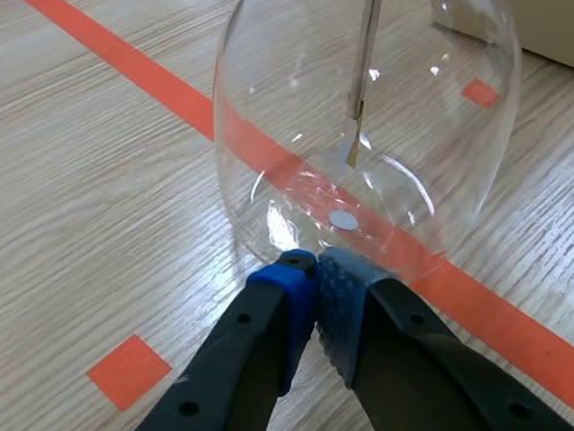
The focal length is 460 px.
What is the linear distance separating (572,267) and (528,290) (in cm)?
2.2

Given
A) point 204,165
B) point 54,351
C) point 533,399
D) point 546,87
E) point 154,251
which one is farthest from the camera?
point 546,87

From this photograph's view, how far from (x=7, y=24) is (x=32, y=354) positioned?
0.248 metres

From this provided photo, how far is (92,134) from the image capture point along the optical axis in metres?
0.227

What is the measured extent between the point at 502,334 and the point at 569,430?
0.083m

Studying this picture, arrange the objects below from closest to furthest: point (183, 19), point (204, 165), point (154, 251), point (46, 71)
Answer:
point (154, 251) < point (204, 165) < point (46, 71) < point (183, 19)

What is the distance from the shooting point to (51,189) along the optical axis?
0.203 meters

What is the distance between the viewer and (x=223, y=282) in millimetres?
169

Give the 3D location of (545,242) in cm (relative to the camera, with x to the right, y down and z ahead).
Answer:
(10.0, 1.1, 17.9)

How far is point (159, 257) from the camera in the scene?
6.96 inches

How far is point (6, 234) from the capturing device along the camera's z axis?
186mm

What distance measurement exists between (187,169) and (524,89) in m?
0.177

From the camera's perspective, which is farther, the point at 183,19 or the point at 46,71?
the point at 183,19

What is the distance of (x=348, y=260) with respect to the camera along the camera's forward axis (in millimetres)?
139

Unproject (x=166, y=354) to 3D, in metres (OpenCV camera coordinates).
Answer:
(-0.040, 0.046, 0.150)

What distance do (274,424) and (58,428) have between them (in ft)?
0.217

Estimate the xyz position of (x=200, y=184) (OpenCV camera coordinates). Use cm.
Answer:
(-3.8, -1.3, 20.2)

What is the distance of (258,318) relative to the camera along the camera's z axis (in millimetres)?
109

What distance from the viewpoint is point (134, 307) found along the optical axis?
0.162m

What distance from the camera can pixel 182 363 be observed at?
0.148m

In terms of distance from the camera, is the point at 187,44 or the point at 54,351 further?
the point at 187,44

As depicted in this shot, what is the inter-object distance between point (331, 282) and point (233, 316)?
0.039 metres

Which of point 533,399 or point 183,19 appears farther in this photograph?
point 183,19
